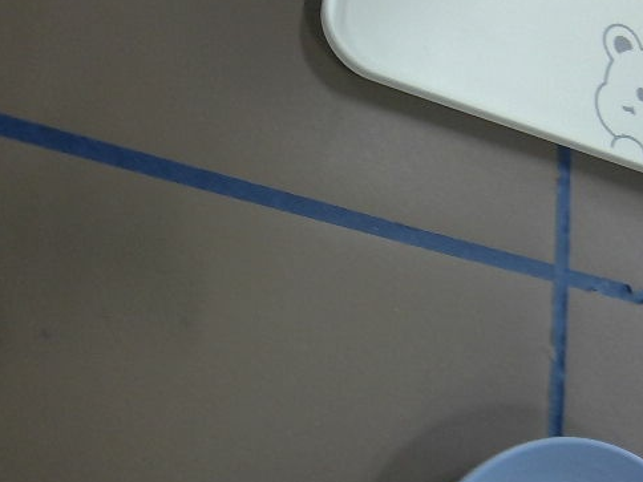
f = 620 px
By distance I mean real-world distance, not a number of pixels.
Determine the distance from pixel (222, 41) to pixel (182, 157). 6.6 centimetres
camera to pixel (478, 73) longer than camera to pixel (182, 157)? (yes/no) Yes
Which sits further from the lens, pixel (629, 369) or pixel (154, 278)? Pixel (629, 369)
What's the 3D distance pixel (629, 369) to pixel (154, 278)? 27.0 centimetres
From the camera, how far is pixel (235, 4)? 31.8 centimetres
